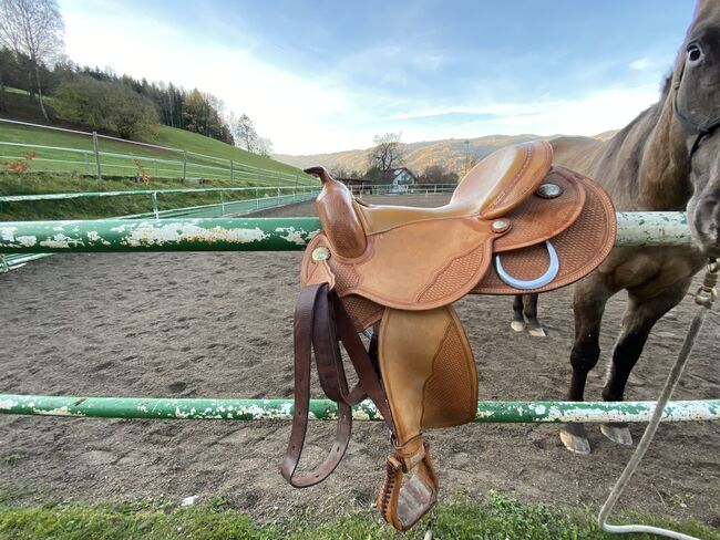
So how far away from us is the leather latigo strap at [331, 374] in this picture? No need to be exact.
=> 64 cm
